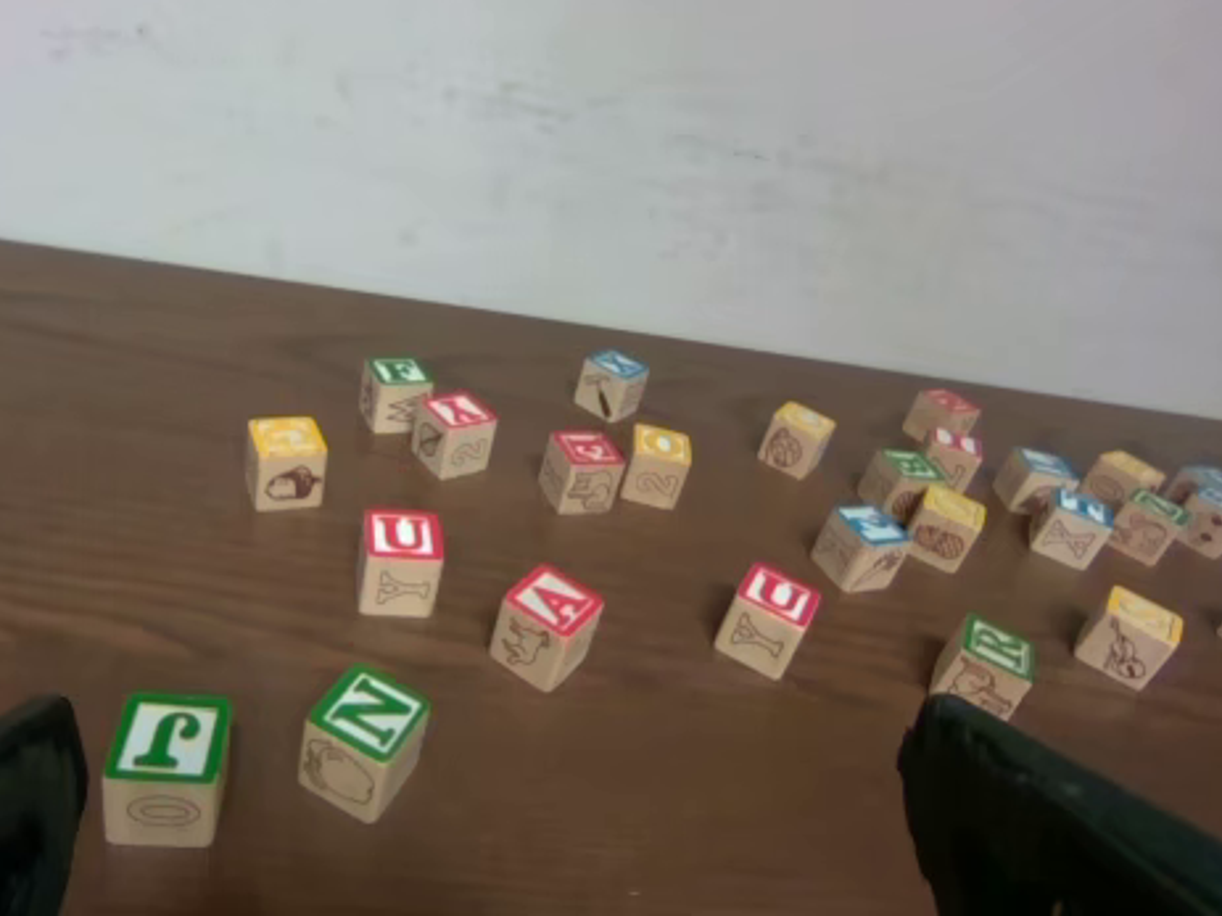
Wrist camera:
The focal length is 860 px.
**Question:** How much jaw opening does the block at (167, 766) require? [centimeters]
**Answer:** 3.2 cm

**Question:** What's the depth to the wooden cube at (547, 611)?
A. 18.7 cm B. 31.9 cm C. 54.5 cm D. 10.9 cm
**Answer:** B. 31.9 cm

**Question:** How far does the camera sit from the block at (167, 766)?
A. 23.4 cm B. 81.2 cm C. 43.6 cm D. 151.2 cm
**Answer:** A. 23.4 cm

